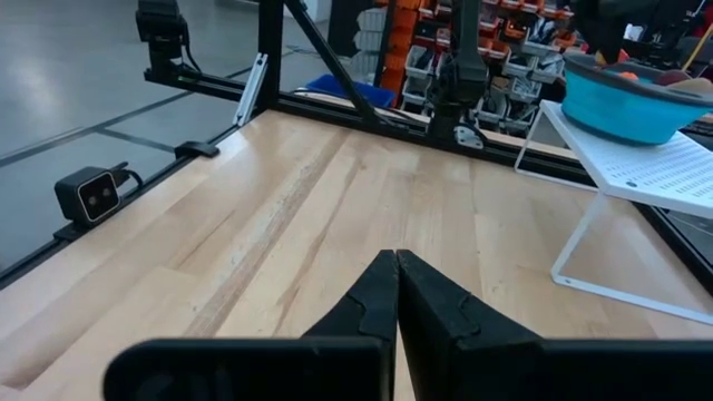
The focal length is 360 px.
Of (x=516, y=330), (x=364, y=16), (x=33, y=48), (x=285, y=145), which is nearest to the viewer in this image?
(x=516, y=330)

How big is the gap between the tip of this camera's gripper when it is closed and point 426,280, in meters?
0.027

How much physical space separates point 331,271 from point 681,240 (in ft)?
1.739

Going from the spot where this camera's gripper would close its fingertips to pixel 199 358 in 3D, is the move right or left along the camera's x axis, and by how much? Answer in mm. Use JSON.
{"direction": "left", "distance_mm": 26}

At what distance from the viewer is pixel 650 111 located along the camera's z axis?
42.5 centimetres

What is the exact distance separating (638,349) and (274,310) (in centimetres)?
32.4

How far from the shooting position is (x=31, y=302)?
297 mm

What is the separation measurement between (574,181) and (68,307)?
2.529 ft

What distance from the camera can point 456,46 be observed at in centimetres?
64.2

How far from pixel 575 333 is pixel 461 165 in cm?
37.0

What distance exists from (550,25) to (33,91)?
11.029 ft

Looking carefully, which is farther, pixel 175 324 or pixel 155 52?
pixel 155 52

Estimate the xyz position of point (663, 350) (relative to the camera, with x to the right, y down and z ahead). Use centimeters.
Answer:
(2.9, 1.4, 3.4)

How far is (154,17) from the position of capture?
69.5cm

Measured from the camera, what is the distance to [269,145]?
61.2 cm

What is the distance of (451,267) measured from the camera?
42.1cm

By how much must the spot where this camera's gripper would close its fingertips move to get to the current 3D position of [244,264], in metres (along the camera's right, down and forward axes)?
(-0.128, 0.046, 0.263)

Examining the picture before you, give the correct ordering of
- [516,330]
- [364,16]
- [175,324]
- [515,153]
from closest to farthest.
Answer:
[516,330] → [175,324] → [515,153] → [364,16]

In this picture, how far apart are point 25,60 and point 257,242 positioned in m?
3.850

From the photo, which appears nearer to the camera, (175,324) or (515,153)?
(175,324)

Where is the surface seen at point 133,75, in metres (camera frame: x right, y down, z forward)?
(-1.958, -1.108, 3.105)

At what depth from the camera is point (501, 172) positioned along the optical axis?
67.2 centimetres

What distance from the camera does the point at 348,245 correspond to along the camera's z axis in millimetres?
425

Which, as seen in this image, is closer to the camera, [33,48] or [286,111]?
[286,111]

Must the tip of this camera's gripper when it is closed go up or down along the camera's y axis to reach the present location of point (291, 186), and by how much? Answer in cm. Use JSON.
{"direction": "up", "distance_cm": 4.1}

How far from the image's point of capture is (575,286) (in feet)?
1.389

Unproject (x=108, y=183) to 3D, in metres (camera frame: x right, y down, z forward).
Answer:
(-0.270, -0.021, 0.386)
